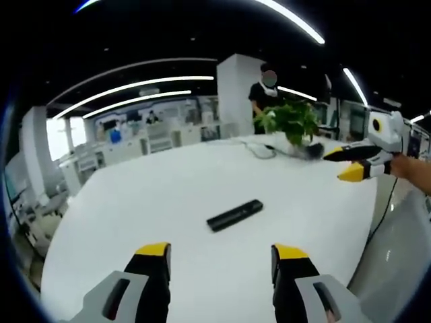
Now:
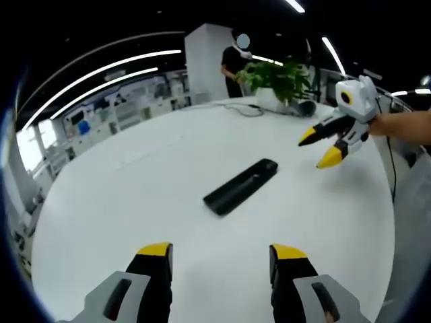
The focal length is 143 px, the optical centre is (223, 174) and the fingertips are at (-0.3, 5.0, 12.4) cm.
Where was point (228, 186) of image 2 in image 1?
[225, 215]
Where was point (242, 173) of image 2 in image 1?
[236, 208]
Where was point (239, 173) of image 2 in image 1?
[234, 208]
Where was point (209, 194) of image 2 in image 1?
[210, 218]
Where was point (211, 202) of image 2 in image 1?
[212, 223]
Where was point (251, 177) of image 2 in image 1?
[241, 212]
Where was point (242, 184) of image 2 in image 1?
[235, 215]
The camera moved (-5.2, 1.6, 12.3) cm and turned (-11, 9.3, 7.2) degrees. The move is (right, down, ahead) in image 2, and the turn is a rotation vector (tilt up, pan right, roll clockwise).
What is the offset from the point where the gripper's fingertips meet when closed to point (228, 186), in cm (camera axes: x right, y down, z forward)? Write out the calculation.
Same point in image 1: (225, 215)
Lens distortion: small
Corrected for the turn = (225, 215) rotated by (11, -9.3, -7.2) degrees = (205, 188)
Disparity in x = 205 - 228 = -23 px
Pixels from centre = 205 - 223 = -18 px
Depth = (focal length × move right - pixels from centre × move ahead) / disparity = (143 × (-5.2) - (-18) × 12.3) / (-23) = (-743.6 - (-221.4)) / (-23) = -522.2 / (-23) = 22.7 cm
Right of the camera = (x - centre x) × depth / focal length = (228 - 223) × 22.7 / 143 = 0.8 cm
Down from the camera = (y - centre y) × depth / focal length = (186 - 174) × 22.7 / 143 = 1.9 cm
From the fingertips = (right, down, depth) - fingertips = (0.8, 1.9, 22.7) - (-0.3, 5.0, 12.4) = (1.1, -3.1, 10.3) cm
If I closed now, would that point be between the fingertips? no
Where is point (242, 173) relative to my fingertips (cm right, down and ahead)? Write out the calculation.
Same point in image 1: (236, 208)
Lens distortion: small
Corrected for the turn = (236, 208) rotated by (11, -9.3, -7.2) degrees = (215, 179)
Disparity in x = 215 - 242 = -27 px
Pixels from centre = 215 - 223 = -8 px
Depth = (focal length × move right - pixels from centre × move ahead) / disparity = (143 × (-5.2) - (-8) × 12.3) / (-27) = (-743.6 - (-98.4)) / (-27) = -645.2 / (-27) = 23.9 cm
Right of the camera = (x - centre x) × depth / focal length = (242 - 223) × 23.9 / 143 = 3.2 cm
Down from the camera = (y - centre y) × depth / focal length = (173 - 174) × 23.9 / 143 = -0.2 cm
From the fingertips = (right, down, depth) - fingertips = (3.2, -0.2, 23.9) - (-0.3, 5.0, 12.4) = (3.5, -5.2, 11.5) cm
If I closed now, would that point be between the fingertips? no
